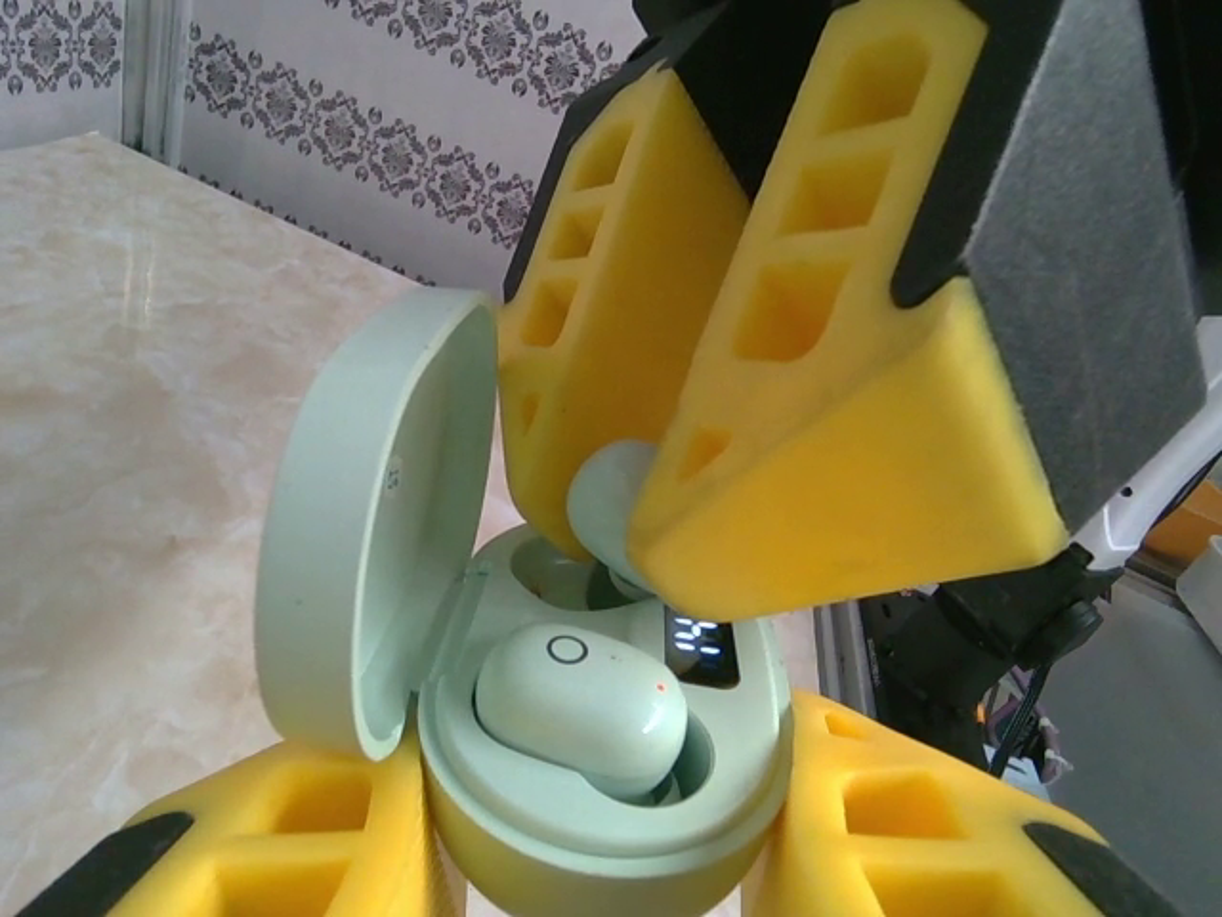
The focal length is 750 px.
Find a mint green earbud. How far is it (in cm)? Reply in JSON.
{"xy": [608, 501], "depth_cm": 8.7}
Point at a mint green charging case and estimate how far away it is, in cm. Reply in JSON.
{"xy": [631, 851], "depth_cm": 6.6}
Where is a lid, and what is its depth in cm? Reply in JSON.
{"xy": [354, 535], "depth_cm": 5.9}
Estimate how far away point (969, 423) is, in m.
0.06
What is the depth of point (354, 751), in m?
0.07
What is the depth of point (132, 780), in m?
0.28
